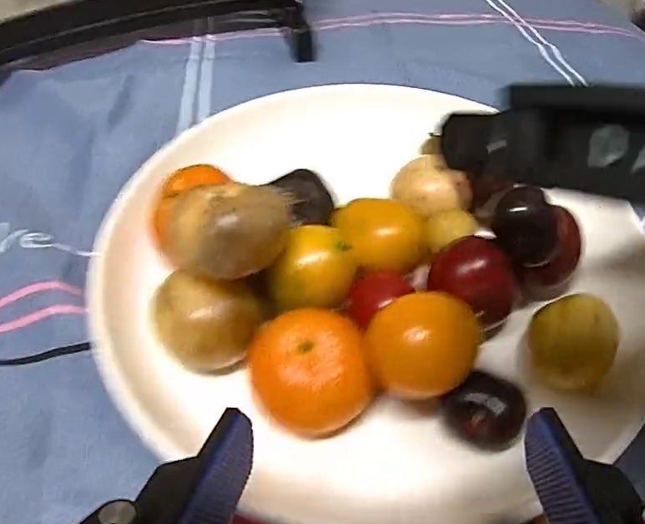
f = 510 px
Which one is deeper in the image, point (x=550, y=174) or point (x=254, y=54)?
point (x=254, y=54)

From the camera, how far is point (x=285, y=223) (cm)? Leave out the unit.
18.0

At what distance from the camera does point (x=348, y=63) appear (cm)? Leave out the unit.
39.6

How far is point (x=376, y=369) from me, looking through this camera (cm)? Leave out the unit.
16.4

Judge whether point (x=416, y=310) lies more than 7.3cm away from the camera.
yes

depth from camera for point (x=258, y=356)
[cm] Leave out the unit.
16.9

Not the pixel distance, the real one: how far is point (x=416, y=310) from point (x=258, y=356) (cm)? Leave out the unit.
5.5

Using depth, how far is point (x=550, y=174) from point (x=376, y=369) (cm)? Leave out the unit.
10.0

